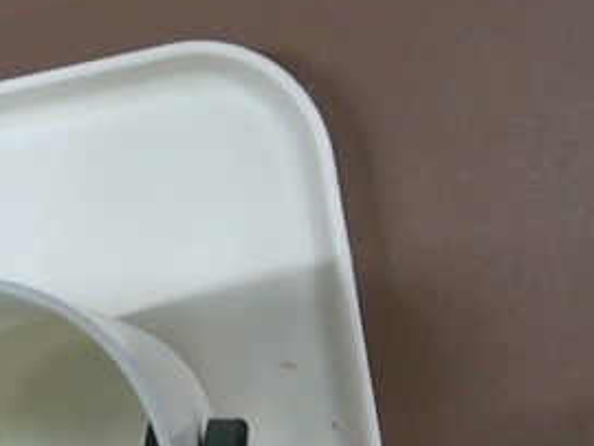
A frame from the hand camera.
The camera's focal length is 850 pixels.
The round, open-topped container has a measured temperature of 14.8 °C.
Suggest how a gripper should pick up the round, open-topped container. Gently pinch its rim
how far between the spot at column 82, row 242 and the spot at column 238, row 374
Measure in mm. 51 millimeters
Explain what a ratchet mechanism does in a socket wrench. It lets the handle swing back freely while turning the fastener in only one direction.
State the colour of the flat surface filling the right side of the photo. Brown
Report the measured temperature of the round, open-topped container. The container's measured temperature is 14.8 °C.
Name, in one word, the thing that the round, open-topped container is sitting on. Tray
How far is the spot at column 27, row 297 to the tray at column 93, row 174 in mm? 77 millimeters
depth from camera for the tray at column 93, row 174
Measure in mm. 212 millimeters
